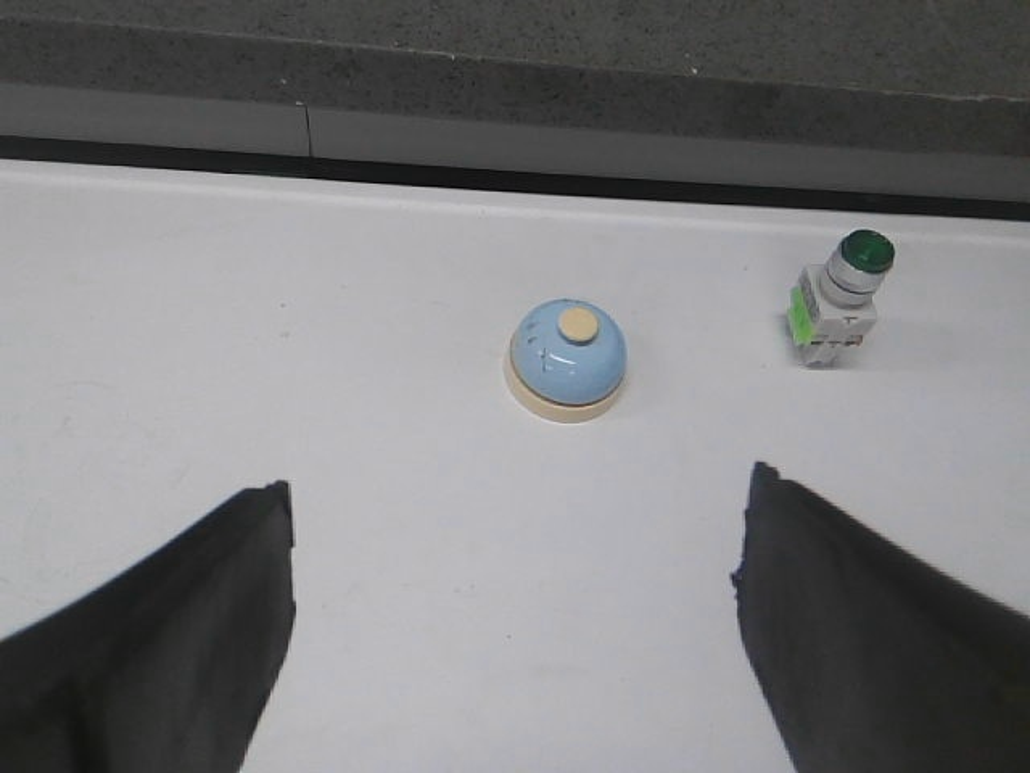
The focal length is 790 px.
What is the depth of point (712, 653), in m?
0.343
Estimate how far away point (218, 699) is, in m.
0.087
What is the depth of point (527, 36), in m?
0.424
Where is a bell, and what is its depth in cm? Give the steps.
Pixel: (565, 359)
Endpoints: (546, 418), (585, 302)
Apparent size = sqrt((585 - 546)^2 + (418 - 302)^2) = 122 px
True size ≈ 6.1 cm
Depth = focal length * true size / apparent size = 790 * 6.1 / 122 = 39.5 cm
